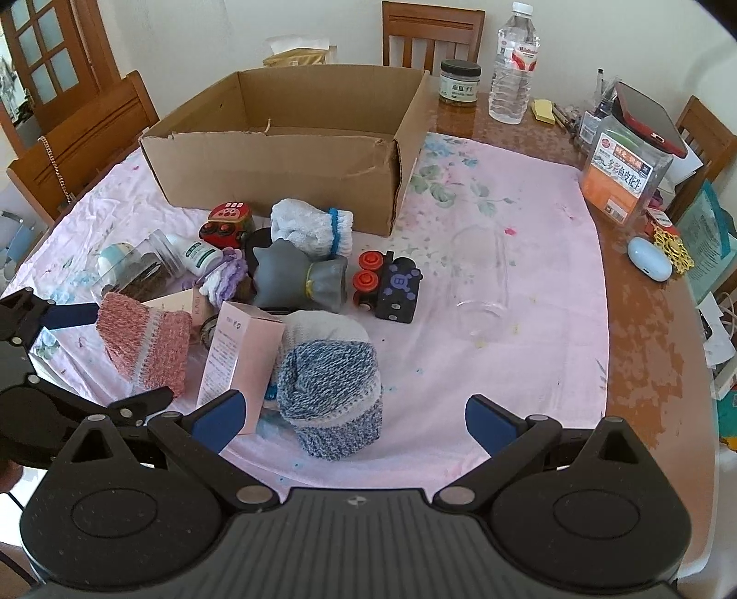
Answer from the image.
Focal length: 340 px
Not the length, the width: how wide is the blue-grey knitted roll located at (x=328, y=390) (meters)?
It's about 0.056 meters across.
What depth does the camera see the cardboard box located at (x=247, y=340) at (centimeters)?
It's 19.0 centimeters away.
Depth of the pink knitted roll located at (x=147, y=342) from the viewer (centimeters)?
Around 21.2 centimeters.
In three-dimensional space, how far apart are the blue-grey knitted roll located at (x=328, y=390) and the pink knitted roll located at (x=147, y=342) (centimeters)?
approx 14.4 centimeters
